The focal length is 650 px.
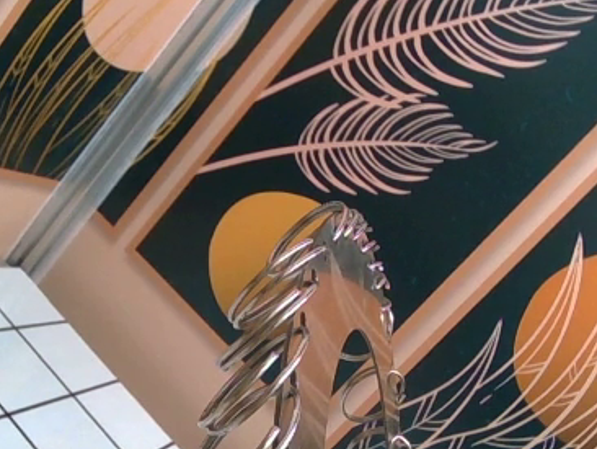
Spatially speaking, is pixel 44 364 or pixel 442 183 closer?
pixel 44 364

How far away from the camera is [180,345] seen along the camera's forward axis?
796mm

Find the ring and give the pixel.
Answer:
(317, 373)

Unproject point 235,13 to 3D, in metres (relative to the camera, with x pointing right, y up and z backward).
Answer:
(-0.076, 0.251, -0.802)

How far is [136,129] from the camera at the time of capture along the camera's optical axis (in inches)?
32.25

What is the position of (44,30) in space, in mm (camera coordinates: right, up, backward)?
(-243, 185, -627)

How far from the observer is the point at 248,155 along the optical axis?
79.4 cm

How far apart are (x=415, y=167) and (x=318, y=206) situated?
118 millimetres

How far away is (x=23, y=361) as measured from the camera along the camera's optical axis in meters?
0.645

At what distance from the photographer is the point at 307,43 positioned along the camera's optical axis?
0.782 m

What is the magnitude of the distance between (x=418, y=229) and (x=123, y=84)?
15.20 inches

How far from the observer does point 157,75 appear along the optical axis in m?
0.803

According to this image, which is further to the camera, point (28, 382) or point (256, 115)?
point (256, 115)

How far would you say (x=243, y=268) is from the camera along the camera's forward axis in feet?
2.577

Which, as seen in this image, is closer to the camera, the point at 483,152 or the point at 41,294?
the point at 483,152

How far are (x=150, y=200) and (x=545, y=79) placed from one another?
1.571 ft

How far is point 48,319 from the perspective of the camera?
2.452 ft

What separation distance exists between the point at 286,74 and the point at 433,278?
0.969ft
